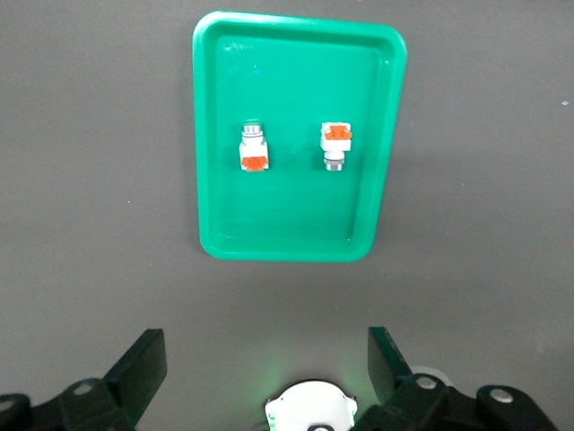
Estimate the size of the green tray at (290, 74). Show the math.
Real span ≈ 32.9 cm
Opposite edges: (284, 259), (302, 18)
Apparent span = √((302 - 284)² + (259 - 18)²) = 242 px
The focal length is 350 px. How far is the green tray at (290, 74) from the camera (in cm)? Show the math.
Depth = focal length × real span / apparent span = 350 × 32.9 / 242 = 47.6 cm
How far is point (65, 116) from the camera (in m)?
0.459
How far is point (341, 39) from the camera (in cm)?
43.8
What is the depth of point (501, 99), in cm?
49.2
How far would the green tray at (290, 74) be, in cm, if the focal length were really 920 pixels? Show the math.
Depth = focal length × real span / apparent span = 920 × 32.9 / 242 = 125.1 cm
